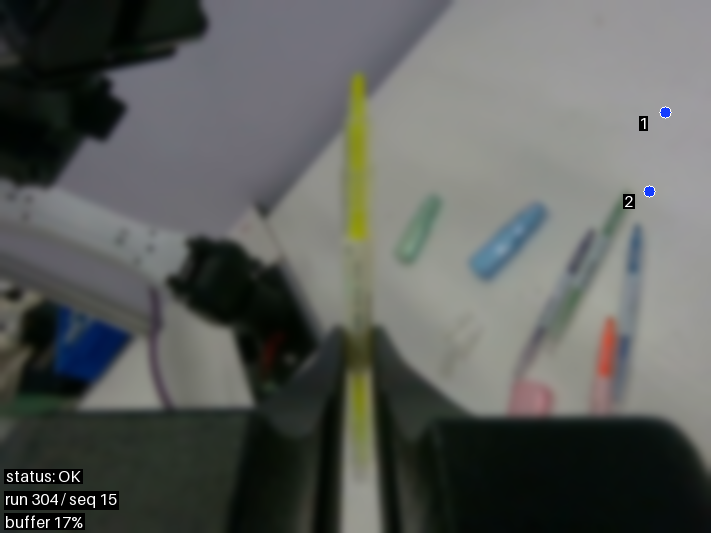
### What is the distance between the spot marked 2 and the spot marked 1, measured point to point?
8.2 centimetres.

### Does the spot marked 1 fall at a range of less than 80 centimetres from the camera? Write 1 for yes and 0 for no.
1

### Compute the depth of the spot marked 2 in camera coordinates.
34.2 centimetres.

